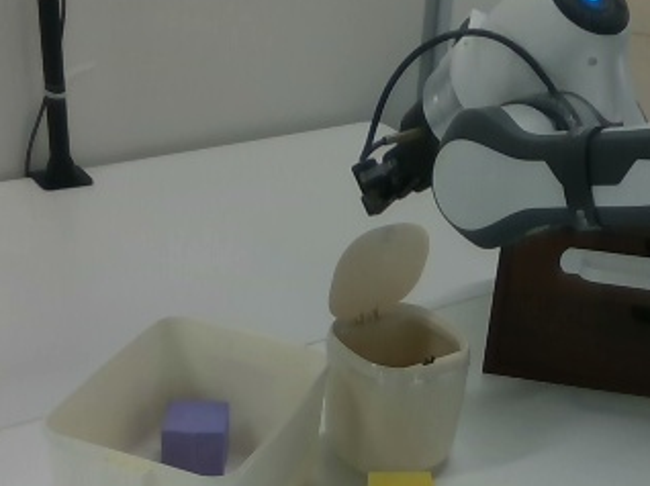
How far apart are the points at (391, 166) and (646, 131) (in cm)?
35.2
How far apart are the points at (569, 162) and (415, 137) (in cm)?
26.3
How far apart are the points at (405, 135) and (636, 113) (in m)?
0.221
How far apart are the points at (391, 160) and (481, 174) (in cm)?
24.0
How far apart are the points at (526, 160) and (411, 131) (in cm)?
23.7
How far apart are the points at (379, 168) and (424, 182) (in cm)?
6.2
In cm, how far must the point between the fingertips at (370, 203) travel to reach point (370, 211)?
1.2
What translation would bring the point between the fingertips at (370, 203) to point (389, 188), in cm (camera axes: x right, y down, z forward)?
1.8, -0.3, -5.9
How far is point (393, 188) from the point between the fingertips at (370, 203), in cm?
6.9
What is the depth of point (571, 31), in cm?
88.9
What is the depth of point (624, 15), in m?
0.912
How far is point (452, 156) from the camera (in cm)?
88.6
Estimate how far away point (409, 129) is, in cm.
106.3
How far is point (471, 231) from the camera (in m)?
0.906
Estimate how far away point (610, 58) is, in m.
0.906
